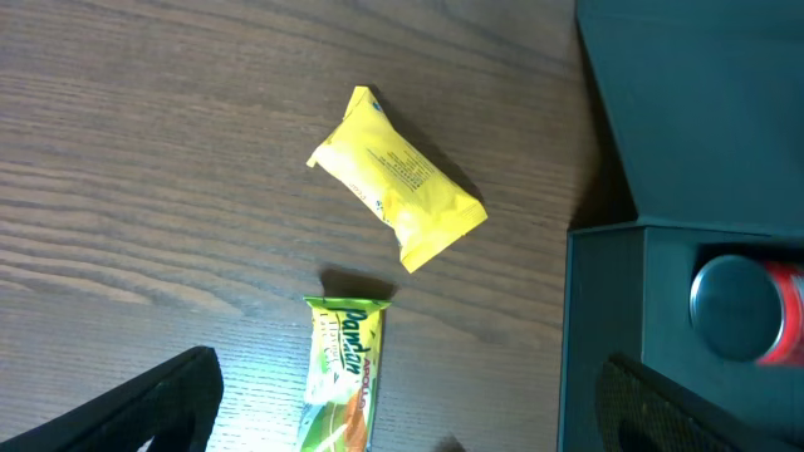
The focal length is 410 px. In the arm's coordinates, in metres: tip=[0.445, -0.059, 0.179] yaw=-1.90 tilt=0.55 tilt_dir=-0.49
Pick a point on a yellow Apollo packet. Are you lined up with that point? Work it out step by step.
Yellow Apollo packet: pixel (431, 212)
Going straight down, the gripper lands at: (376, 301)
Error right in the image ≈ 0.032 m
Error up in the image ≈ 0.057 m
Image right, in the arm's axes = (cos(yaw), sin(yaw)) = (cos(-1.90), sin(-1.90)) = (-0.323, -0.946)
Image up, in the arm's axes = (-sin(yaw), cos(yaw)) = (0.946, -0.323)
Move = error right × image right + error up × image up = 0.032 × (-0.323, -0.946) + 0.057 × (0.946, -0.323) = (0.044, -0.049) m
Target = tip + move = (0.445, -0.059) + (0.044, -0.049) = (0.489, -0.108) m
Length of the move = √(0.044² + (-0.049)²) = 0.066 m
Lined up (within 0.02 m)? 0.066 ≥ 0.02, so no
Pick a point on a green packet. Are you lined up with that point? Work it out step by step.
Green packet: pixel (347, 318)
Going straight down, the gripper lands at: (376, 301)
Error right in the image ≈ -0.019 m
Error up in the image ≈ -0.010 m
Image right, in the arm's axes = (cos(yaw), sin(yaw)) = (cos(-1.90), sin(-1.90)) = (-0.323, -0.946)
Image up, in the arm's axes = (-sin(yaw), cos(yaw)) = (0.946, -0.323)
Move = error right × image right + error up × image up = -0.019 × (-0.323, -0.946) + (-0.010) × (0.946, -0.323) = (-0.003, 0.021) m
Target = tip + move = (0.445, -0.059) + (-0.003, 0.021) = (0.442, -0.038) m
Length of the move = √((-0.003)² + 0.021²) = 0.021 m
Lined up (within 0.02 m)? 0.021 ≥ 0.02, so no
